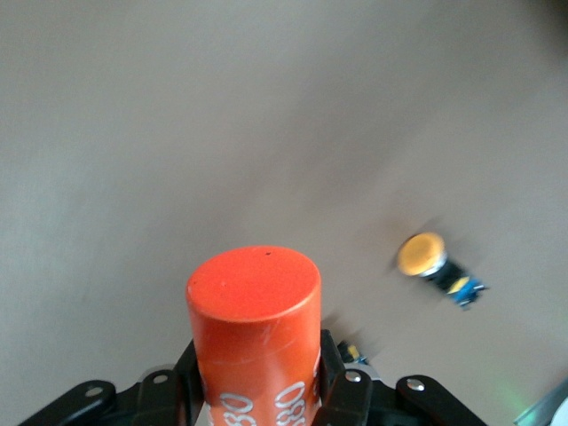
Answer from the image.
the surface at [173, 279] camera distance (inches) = 10.6
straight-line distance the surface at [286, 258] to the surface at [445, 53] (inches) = 8.7
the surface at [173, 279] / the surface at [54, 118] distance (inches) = 5.4
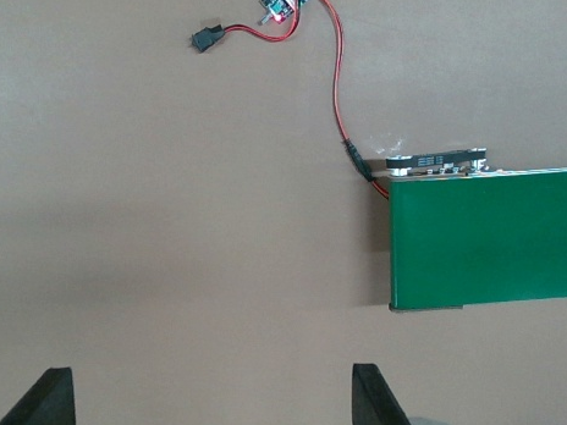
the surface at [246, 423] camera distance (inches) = 25.6
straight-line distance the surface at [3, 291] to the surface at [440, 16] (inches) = 25.1
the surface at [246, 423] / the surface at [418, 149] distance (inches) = 16.9
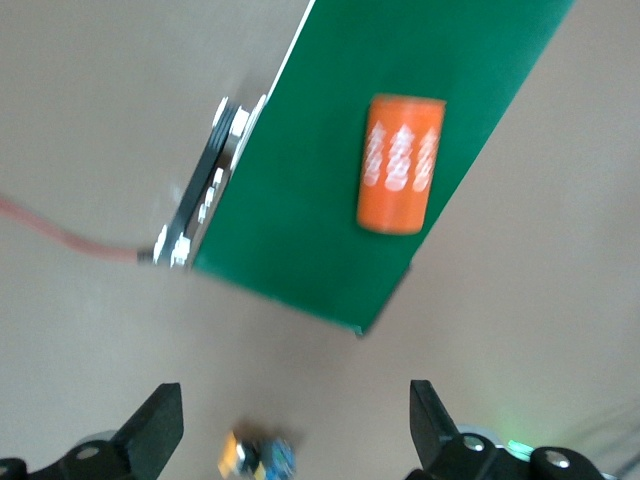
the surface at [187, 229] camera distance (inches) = 11.1
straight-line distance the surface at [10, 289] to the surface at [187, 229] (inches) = 7.8
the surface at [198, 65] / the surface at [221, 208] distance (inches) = 4.7
